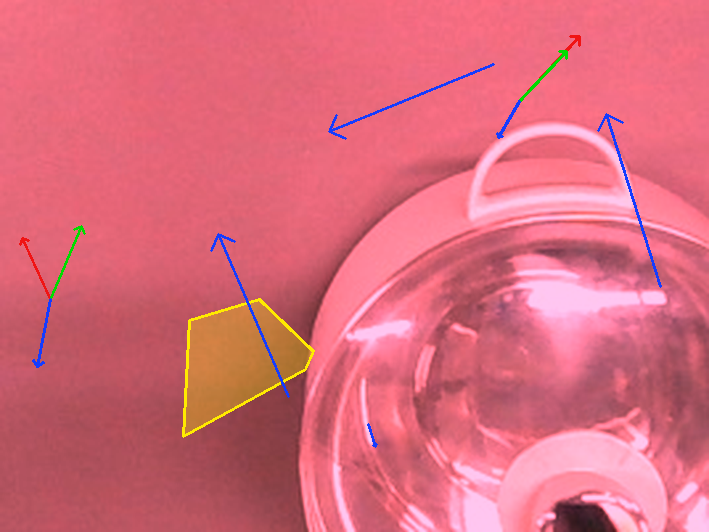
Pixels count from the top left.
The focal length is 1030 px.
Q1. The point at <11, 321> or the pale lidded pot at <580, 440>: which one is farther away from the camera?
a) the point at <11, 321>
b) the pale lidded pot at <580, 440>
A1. a)

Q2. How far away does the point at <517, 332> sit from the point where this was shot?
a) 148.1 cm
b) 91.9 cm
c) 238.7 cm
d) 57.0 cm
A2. d)

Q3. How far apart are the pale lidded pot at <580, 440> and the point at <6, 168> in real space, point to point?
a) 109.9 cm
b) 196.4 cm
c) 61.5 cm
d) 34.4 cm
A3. d)

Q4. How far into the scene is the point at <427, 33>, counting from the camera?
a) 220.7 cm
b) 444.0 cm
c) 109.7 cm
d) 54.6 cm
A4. d)

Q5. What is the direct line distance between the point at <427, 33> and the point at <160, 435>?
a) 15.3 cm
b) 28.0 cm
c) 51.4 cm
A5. b)

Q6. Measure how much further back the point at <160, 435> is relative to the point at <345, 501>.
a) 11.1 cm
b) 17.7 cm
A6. a)

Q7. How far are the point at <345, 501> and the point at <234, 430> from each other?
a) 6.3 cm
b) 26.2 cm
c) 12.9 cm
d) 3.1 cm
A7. c)

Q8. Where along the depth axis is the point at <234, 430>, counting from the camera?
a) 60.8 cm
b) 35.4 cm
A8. a)

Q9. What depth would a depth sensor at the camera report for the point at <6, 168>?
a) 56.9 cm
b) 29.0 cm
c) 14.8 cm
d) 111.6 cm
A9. a)

